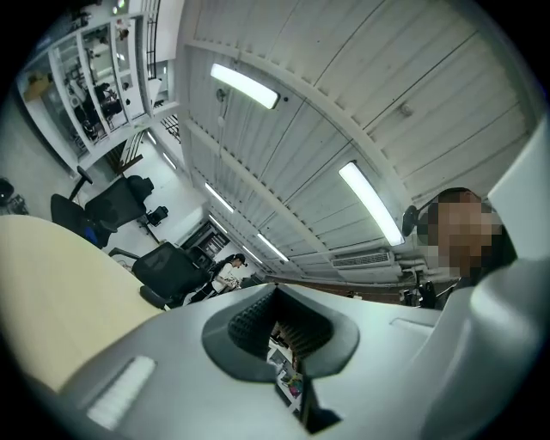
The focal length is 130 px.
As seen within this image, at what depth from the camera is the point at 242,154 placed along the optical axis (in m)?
2.459

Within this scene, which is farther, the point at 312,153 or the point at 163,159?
the point at 163,159

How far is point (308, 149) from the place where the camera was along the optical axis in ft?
5.365

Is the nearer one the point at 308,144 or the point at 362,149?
the point at 362,149

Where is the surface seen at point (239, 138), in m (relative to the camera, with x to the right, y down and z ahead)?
(-0.678, -1.557, 2.218)

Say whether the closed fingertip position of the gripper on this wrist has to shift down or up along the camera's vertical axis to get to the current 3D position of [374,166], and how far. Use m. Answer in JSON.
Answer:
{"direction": "up", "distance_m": 0.675}

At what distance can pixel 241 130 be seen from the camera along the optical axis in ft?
6.675

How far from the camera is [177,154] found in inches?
160.67

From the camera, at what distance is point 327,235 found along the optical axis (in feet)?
8.416

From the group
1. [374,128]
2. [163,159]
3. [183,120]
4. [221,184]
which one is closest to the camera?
[374,128]

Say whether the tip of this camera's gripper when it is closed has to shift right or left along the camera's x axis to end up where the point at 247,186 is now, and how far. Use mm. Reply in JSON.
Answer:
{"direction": "left", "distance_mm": 695}

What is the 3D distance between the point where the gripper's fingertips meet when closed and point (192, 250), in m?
1.492

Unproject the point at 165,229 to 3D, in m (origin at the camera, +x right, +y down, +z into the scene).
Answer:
(-4.267, 0.370, 4.200)

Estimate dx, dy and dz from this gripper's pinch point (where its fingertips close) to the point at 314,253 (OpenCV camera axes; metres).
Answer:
(1.034, 0.837, 3.105)

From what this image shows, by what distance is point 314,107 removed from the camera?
119.8cm

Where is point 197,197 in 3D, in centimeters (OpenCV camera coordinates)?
(-338.5, -98.1, 515.9)

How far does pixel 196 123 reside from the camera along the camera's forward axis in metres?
2.565

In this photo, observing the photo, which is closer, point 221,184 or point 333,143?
point 333,143

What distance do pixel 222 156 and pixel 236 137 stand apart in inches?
24.31

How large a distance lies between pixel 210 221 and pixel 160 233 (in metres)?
2.428

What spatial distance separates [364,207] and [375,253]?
859 millimetres

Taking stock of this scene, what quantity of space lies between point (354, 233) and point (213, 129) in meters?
3.610

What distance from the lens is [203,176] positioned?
436.2 cm

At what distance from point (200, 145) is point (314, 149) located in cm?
327.8

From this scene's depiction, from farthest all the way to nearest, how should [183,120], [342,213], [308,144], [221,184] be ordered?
[221,184] → [183,120] → [342,213] → [308,144]

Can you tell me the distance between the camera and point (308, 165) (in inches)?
71.41

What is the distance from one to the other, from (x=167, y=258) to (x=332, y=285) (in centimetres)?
362.2
